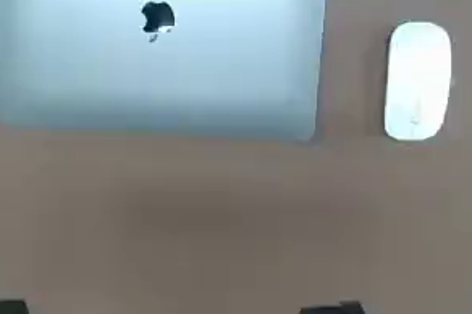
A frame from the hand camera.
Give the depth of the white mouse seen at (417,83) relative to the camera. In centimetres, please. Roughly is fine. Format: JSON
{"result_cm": 59}

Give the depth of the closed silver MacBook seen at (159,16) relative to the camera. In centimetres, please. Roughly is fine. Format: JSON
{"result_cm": 57}

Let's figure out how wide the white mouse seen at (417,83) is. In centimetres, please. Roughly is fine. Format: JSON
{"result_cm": 6}

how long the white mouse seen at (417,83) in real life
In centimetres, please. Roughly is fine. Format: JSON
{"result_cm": 11}

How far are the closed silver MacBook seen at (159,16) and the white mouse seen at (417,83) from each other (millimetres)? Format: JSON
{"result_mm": 249}

